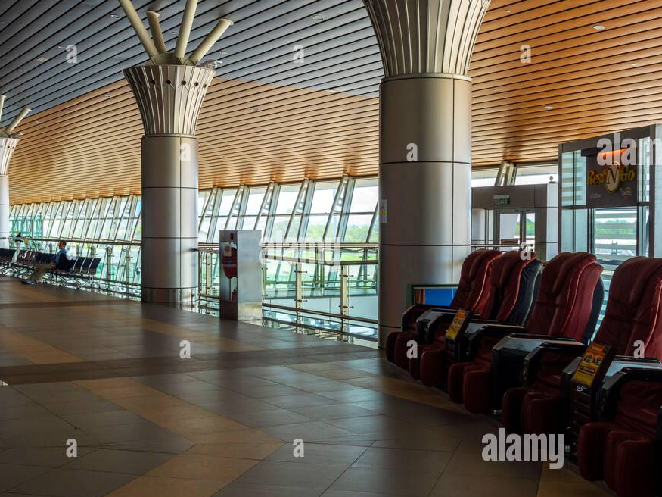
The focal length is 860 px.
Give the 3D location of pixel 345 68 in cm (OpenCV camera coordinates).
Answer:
(26, -334, 1623)

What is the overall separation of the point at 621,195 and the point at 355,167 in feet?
52.9

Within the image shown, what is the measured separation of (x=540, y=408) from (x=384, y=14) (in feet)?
16.5

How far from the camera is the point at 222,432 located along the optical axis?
565 cm

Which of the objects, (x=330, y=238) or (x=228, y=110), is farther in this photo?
(x=330, y=238)

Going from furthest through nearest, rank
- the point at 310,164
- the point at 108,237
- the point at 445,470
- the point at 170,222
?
the point at 108,237, the point at 310,164, the point at 170,222, the point at 445,470

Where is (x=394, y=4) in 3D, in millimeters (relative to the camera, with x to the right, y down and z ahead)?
(624, -2405, 8645)

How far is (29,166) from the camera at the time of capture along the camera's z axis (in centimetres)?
3473

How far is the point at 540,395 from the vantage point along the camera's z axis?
512 cm

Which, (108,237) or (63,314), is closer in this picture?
(63,314)

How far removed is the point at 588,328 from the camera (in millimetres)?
5893

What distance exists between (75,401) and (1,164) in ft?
67.9

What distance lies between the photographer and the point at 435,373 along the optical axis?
7.06 m

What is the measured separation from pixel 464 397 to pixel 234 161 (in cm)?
2170

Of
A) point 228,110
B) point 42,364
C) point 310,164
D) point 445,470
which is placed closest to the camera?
point 445,470

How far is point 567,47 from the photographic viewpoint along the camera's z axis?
43.4 ft

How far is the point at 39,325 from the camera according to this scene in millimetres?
11662

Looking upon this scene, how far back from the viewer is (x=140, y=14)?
13955mm

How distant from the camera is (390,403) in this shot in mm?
6681

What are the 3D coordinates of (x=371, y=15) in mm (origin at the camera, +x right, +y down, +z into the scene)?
(414, -2377, 8950)

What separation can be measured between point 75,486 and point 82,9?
35.8ft

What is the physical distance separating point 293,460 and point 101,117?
1966cm

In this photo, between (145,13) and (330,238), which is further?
(330,238)
